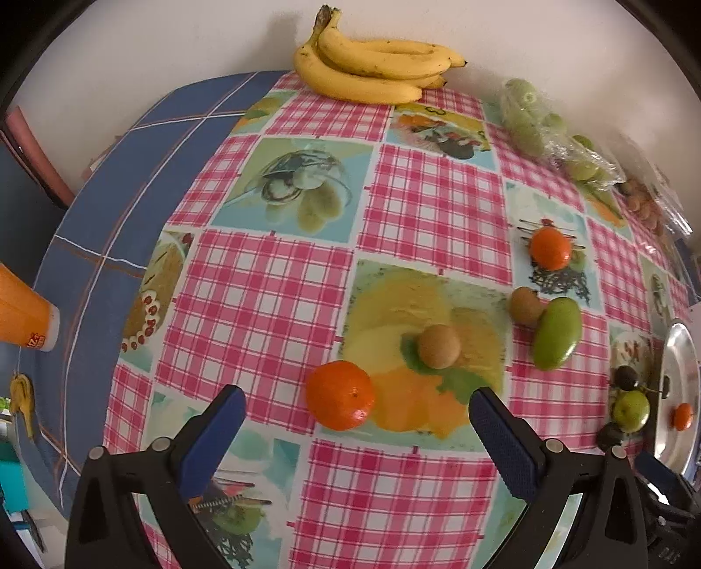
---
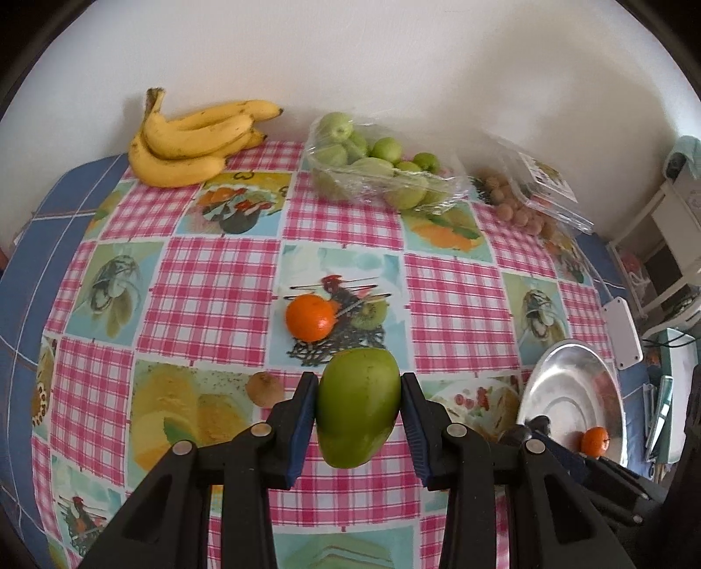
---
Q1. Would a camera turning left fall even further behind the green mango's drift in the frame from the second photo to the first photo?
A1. Yes

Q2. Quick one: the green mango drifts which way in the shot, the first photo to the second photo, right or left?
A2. Left

